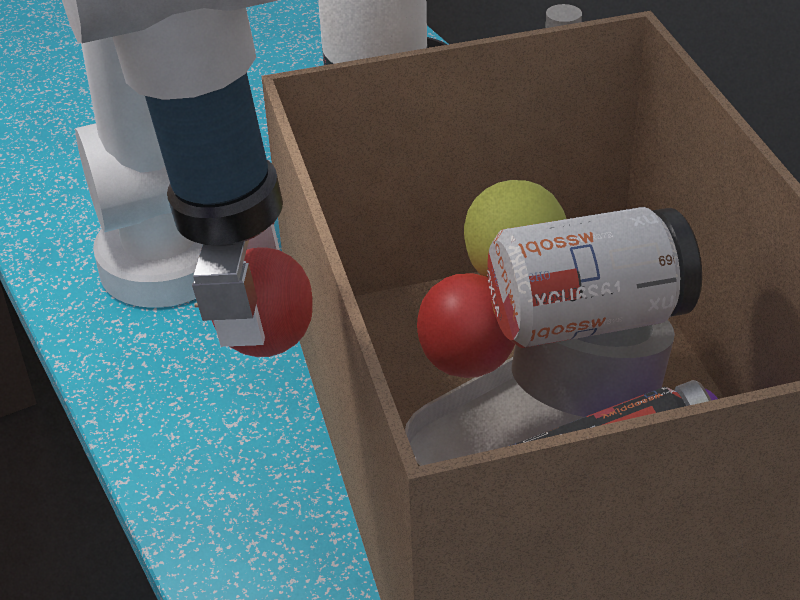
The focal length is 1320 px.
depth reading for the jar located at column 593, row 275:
80.4 centimeters
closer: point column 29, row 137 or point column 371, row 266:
Point column 371, row 266
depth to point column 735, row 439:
70.5 centimeters
